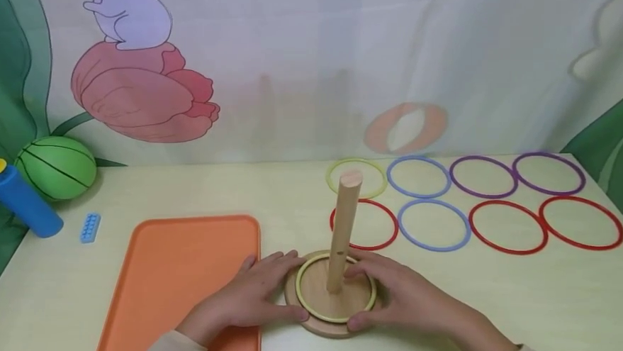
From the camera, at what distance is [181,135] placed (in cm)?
64.7

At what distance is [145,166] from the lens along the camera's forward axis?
72.0 centimetres

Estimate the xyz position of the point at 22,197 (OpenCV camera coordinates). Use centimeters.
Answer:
(-46.8, 4.1, 53.9)

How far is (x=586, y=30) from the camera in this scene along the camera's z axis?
1.818 ft

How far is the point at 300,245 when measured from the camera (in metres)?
0.605

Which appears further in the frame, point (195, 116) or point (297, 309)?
point (195, 116)

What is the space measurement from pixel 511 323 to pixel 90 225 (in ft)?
2.155

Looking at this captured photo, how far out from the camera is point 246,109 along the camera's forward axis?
23.67 inches

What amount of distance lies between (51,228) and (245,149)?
1.252 ft

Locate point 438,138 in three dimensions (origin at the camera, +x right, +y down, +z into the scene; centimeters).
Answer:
(23.0, -7.5, 70.8)

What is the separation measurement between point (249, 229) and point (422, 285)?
0.916 feet

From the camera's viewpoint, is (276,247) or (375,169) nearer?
(276,247)

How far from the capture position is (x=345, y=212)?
36.9 centimetres

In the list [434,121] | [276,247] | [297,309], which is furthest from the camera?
[434,121]

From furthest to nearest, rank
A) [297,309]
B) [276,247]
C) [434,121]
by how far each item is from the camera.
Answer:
[434,121], [276,247], [297,309]

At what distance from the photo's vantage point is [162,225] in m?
0.616

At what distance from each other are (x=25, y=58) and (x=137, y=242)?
36.0 centimetres

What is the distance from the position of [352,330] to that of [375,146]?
14.25 inches

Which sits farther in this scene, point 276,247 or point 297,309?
point 276,247

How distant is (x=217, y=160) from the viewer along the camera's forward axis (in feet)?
2.350

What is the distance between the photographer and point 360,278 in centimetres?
54.0

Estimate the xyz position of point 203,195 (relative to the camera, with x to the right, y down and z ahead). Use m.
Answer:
(-0.201, 0.042, 0.666)

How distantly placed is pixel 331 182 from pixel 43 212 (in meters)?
0.514
